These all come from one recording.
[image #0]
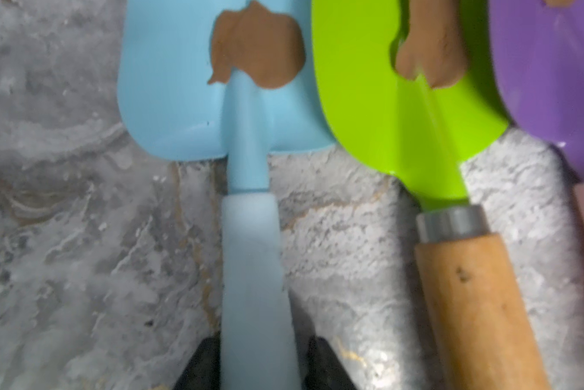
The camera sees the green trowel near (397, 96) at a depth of 9 centimeters.
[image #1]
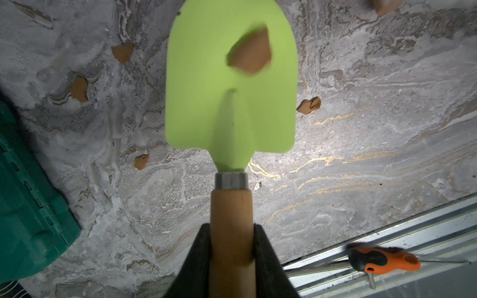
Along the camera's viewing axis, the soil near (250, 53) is 9 centimeters out.
